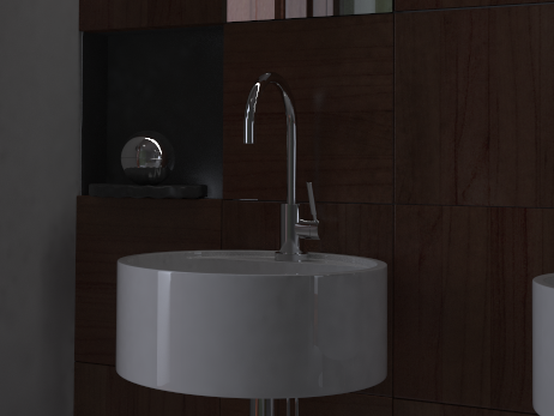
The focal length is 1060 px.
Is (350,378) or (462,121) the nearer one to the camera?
(350,378)

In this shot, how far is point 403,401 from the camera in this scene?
1789mm

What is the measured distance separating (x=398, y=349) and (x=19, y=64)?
82 centimetres

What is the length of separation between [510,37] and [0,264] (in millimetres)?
932

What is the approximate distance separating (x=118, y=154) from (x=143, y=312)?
67 cm

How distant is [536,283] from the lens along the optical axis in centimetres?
141

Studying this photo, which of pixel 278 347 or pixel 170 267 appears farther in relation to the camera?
pixel 170 267

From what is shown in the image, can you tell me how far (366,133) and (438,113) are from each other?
0.41 feet

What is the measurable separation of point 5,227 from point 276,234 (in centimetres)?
47

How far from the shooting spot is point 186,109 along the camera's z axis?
206cm

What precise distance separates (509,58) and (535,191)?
0.70 feet

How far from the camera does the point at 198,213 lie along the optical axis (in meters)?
1.93

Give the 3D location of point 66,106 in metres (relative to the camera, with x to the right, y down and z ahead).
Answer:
(-0.40, -0.19, 1.99)

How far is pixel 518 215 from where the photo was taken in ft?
5.59

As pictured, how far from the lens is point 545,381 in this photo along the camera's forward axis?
4.54 ft

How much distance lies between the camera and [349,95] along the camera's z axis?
1805 millimetres

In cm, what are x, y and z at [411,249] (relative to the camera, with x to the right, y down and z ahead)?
(22, 7, 177)

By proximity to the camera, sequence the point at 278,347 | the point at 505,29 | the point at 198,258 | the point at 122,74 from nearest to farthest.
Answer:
the point at 278,347
the point at 505,29
the point at 198,258
the point at 122,74

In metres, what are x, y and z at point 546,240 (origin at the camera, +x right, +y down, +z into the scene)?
(0.41, 0.05, 1.69)

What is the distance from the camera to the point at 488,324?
173cm

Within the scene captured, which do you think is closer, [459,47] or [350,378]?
[350,378]

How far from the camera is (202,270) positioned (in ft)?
5.99

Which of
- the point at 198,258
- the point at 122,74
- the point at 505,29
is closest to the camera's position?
the point at 505,29
